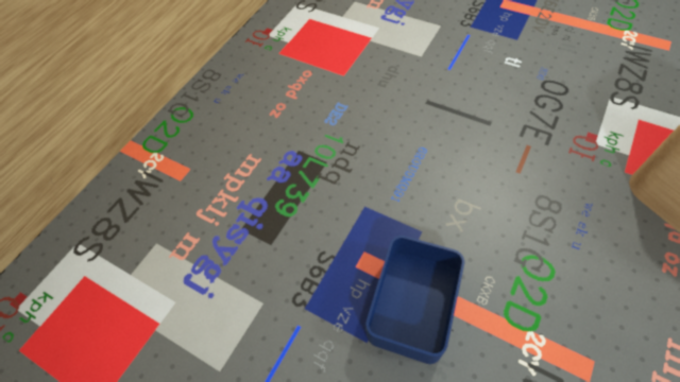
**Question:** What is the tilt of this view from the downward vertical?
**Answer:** Roughly 32 deg.

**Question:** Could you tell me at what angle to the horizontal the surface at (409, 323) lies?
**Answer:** Roughly 0 deg.

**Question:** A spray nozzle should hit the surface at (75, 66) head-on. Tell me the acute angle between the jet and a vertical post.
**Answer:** Roughly 90 deg.

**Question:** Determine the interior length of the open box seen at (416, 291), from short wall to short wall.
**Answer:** Roughly 3.1 inches.

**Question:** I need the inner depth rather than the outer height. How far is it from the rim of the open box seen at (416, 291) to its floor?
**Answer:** Roughly 1.1 inches.

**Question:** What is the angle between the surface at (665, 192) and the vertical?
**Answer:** Roughly 0 deg.

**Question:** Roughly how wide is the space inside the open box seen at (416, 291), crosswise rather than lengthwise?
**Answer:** Roughly 2.1 inches.

